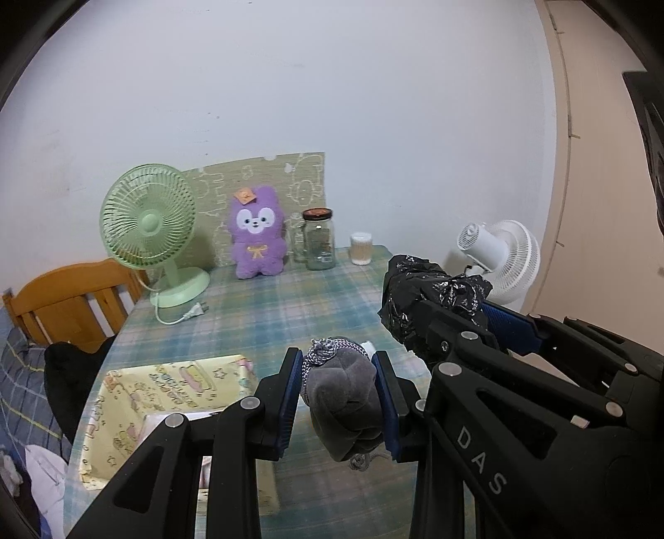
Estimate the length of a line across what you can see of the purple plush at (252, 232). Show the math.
Real span ~ 12.8 cm
Opposite edges: (231, 235), (283, 229)
Span in pixels = sqrt((283 - 231)**2 + (235 - 229)**2) = 52 px
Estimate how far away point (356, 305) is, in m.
0.499
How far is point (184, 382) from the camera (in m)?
0.246
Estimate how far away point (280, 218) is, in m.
0.600
